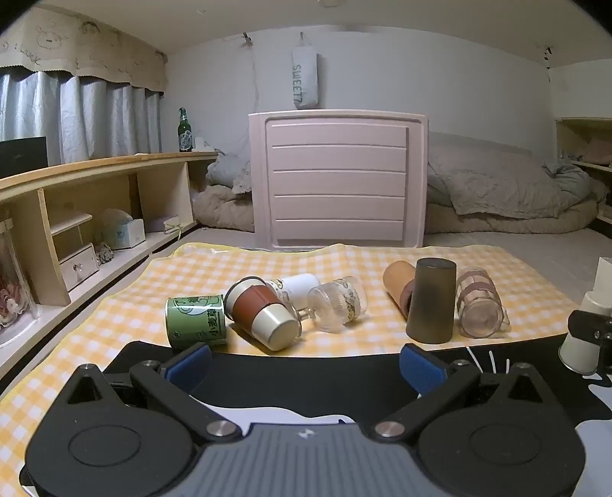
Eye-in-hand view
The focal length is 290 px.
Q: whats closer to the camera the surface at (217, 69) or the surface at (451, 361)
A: The surface at (451, 361).
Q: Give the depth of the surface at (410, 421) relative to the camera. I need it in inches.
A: Around 2.5 inches.
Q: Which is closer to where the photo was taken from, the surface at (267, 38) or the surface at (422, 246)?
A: The surface at (422, 246).
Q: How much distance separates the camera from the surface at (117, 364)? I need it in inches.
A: Around 12.9 inches.
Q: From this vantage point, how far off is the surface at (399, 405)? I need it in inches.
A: Around 11.0 inches.
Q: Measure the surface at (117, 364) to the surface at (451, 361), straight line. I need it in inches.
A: Around 18.0 inches.
